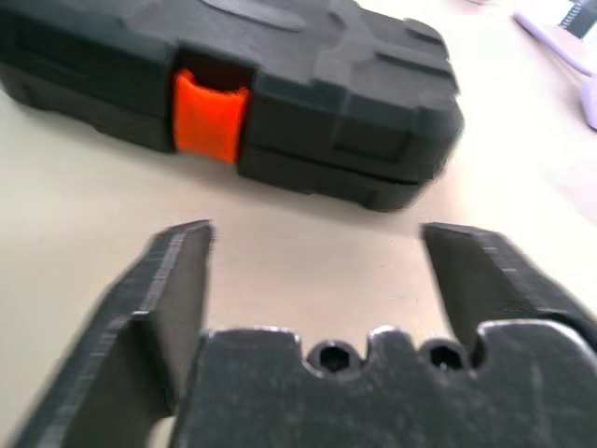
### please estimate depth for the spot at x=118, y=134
It's 0.177 m away.

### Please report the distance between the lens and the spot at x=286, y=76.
Estimated at 0.152 m.

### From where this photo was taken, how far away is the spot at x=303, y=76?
0.156 m.

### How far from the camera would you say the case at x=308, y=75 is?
0.157 m or so.

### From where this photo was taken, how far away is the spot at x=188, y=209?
Roughly 0.166 m.

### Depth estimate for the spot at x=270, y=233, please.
Its depth is about 0.169 m.

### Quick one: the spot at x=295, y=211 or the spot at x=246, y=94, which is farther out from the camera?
The spot at x=295, y=211, by depth.

